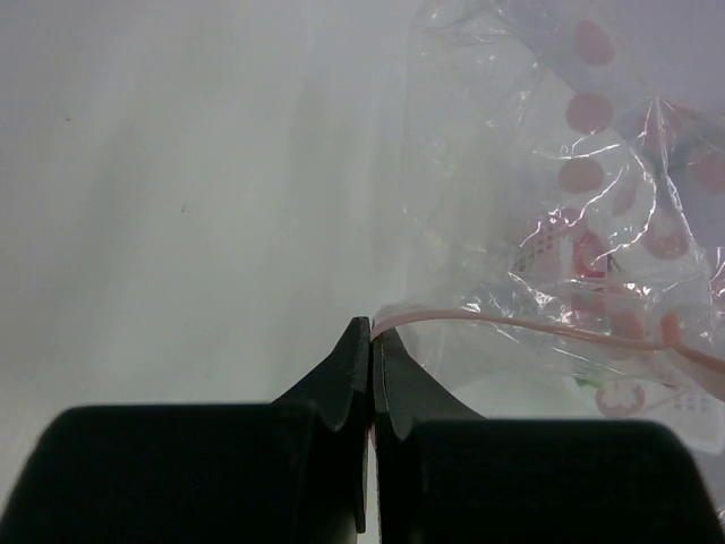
The 3D distance between the surface at (313,315) and the surface at (370,105) comes to 22 centimeters.
The 3D distance between the surface at (103,136) and the surface at (61,135) comes to 2 centimeters.
The 3D distance between the surface at (218,302) and the surface at (48,73) comes to 18 centimeters.
Along the camera's viewing axis, the surface at (218,302) is 31 centimeters out.
